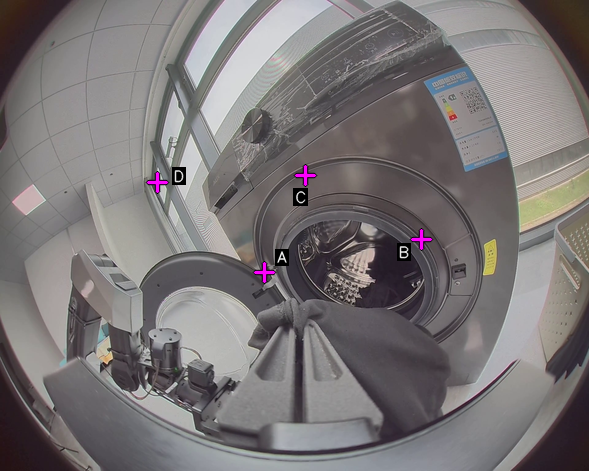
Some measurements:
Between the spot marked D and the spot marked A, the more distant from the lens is the spot marked D.
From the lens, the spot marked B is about 18.2 cm away.
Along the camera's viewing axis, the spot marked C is 23.5 cm out.
